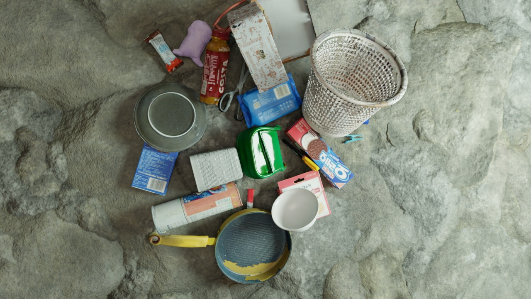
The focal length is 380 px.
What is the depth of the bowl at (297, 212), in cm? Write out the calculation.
Endpoints: (271, 209), (318, 209)
True span ≈ 11.5 cm
Span in the image = 318 − 271 = 47 px
Distance = focal length × true span / span in the image = 380 × 11.5 / 47 = 93.0 cm
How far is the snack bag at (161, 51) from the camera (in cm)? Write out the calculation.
Endpoints: (150, 33), (177, 68)
True span ≈ 10.8 cm
Span in the image = √((177 − 150)² + (68 − 33)²) = 44 px
Distance = focal length × true span / span in the image = 380 × 10.8 / 44 = 93.3 cm
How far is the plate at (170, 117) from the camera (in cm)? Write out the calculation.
Endpoints: (133, 118), (207, 118)
True span ≈ 18.2 cm
Span in the image = 207 − 133 = 74 px
Distance = focal length × true span / span in the image = 380 × 18.2 / 74 = 93.5 cm
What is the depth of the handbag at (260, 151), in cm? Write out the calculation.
Endpoints: (260, 126), (260, 178)
True span ≈ 13.2 cm
Span in the image = 178 − 126 = 52 px
Distance = focal length × true span / span in the image = 380 × 13.2 / 52 = 96.5 cm
